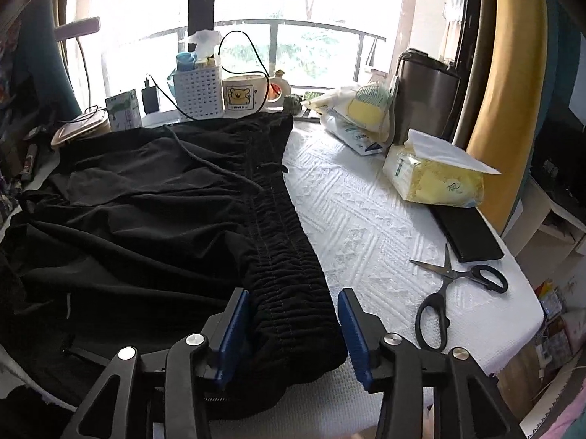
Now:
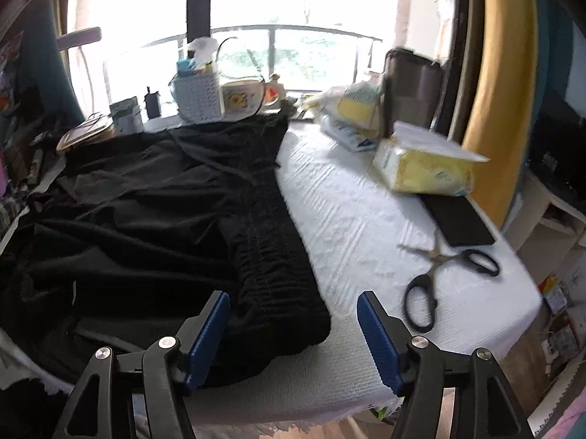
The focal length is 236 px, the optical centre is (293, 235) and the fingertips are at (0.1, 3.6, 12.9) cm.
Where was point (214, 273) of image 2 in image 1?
[221, 293]
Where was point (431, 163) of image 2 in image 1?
[445, 173]
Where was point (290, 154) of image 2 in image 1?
[296, 155]
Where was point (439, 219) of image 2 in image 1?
[450, 232]
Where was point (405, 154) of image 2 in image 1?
[419, 164]
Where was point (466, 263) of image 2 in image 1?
[475, 279]
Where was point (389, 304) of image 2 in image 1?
[402, 324]
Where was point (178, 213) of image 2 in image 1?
[180, 221]
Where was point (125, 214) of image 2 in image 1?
[121, 219]
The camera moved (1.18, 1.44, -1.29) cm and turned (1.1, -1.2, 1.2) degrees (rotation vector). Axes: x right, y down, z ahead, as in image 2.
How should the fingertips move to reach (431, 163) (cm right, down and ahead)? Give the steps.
Same point in image 1: (445, 173)
Lens distortion: too large to triangulate
Estimated depth ≈ 20.7 cm
Right of the camera ≈ 14.4 cm
Down from the camera ≈ -7.6 cm
Offset = (right, down, depth) − fingertips = (14.4, -7.6, 20.7) − (0.1, 3.6, 12.9) = (14.3, -11.2, 7.8) cm
Would closing now pinch that exact spot? no
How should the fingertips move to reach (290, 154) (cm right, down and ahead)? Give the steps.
Same point in image 1: (296, 155)
Lens distortion: small
Corrected for the turn = (296, 155) rotated by (-1.1, 1.2, -1.2) degrees = (299, 160)
Parallax in x = 299 − 290 = 9 px, too small to triangulate
Estimated depth ≈ 31.9 cm
Right of the camera ≈ -0.4 cm
Down from the camera ≈ -11.5 cm
Offset = (right, down, depth) − fingertips = (-0.4, -11.5, 31.9) − (0.1, 3.6, 12.9) = (-0.5, -15.1, 19.0) cm
Would closing now pinch that exact spot? no
